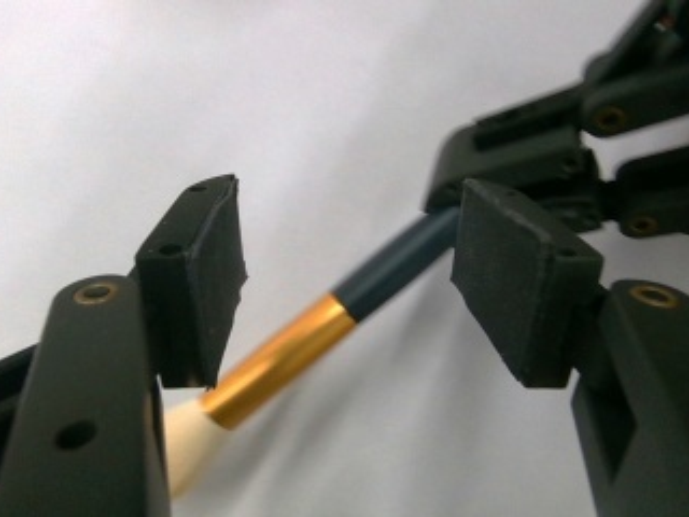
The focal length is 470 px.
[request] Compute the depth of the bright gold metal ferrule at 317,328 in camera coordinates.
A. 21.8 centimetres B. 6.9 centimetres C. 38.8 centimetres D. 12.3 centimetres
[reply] D.
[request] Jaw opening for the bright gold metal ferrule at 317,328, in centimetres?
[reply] 1.1 centimetres
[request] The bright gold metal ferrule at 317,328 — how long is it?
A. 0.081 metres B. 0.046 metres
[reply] B.
